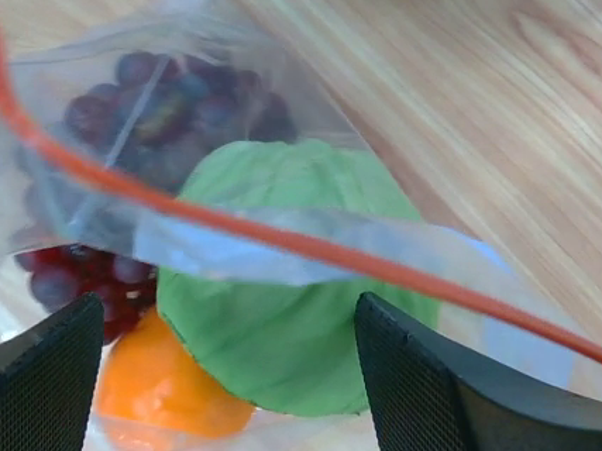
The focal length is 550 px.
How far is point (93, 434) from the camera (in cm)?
29.6
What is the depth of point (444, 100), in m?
0.262
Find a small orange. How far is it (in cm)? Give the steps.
Pixel: (162, 400)
Edges: (110, 355), (198, 440)
Size in the image = sqrt((198 - 110)^2 + (440 - 355)^2) = 122 px
Real size ≈ 5.1 cm
Distance from the camera = focal length * real size / size in the image = 550 * 5.1 / 122 = 23.0 cm
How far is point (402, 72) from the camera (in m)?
0.264
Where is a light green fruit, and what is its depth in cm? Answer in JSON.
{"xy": [278, 344], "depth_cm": 15.2}
